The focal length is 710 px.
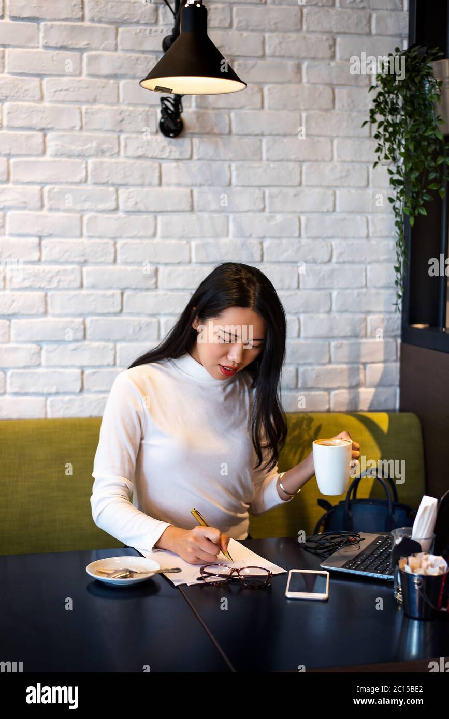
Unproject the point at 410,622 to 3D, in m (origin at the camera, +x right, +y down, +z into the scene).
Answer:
(0.30, 0.42, 1.13)

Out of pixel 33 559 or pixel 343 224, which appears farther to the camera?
pixel 343 224

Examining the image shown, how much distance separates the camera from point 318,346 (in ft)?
7.74

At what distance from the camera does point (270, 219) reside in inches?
90.1

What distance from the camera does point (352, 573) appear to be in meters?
1.33

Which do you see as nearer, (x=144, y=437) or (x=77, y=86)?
(x=144, y=437)

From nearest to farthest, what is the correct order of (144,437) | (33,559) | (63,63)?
(33,559) → (144,437) → (63,63)

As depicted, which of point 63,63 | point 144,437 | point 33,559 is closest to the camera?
point 33,559

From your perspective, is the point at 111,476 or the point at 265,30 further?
the point at 265,30

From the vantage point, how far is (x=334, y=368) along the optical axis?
2.38m

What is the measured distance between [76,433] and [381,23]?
164cm

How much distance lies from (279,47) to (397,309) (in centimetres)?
93

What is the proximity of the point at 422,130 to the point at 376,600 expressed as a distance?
1.43 m

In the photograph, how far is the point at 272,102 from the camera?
2258mm

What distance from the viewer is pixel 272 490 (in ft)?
6.08

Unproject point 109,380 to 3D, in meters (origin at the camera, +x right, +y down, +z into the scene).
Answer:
(-0.36, 0.07, 2.22)

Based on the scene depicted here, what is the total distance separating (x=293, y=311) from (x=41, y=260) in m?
0.81

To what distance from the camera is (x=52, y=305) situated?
2.17 metres

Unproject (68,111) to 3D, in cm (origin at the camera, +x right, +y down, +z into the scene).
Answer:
(-47, -74, 213)

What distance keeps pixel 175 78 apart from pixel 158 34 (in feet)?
1.93

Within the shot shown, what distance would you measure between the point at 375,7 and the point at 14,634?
2.15 meters

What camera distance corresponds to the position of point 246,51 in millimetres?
2229

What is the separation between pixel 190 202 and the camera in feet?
7.30
